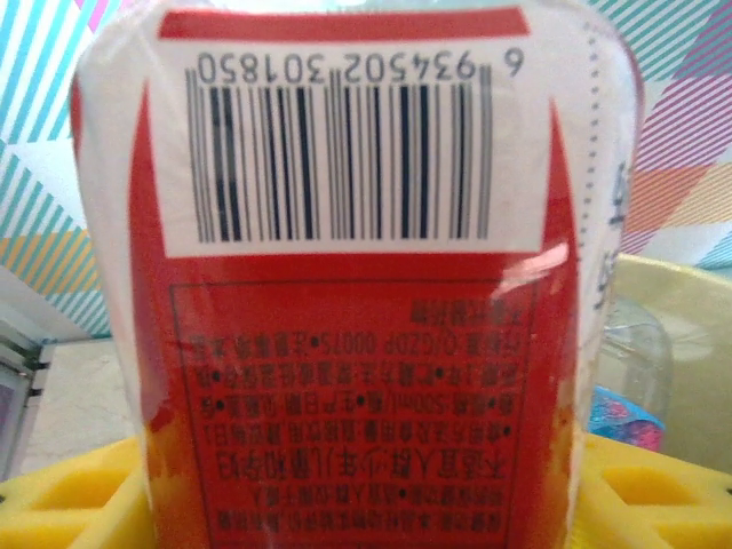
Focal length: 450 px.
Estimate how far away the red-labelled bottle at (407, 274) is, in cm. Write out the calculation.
True size ≈ 6.2 cm
Endpoints: (102, 274), (610, 274)
Size in pixels = 610 − 102 = 508 px
Distance = focal length × true size ÷ size in pixels = 450 × 6.2 ÷ 508 = 5.5 cm
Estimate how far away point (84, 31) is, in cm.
23.2
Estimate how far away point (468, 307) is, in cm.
5.1
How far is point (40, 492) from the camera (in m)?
0.064
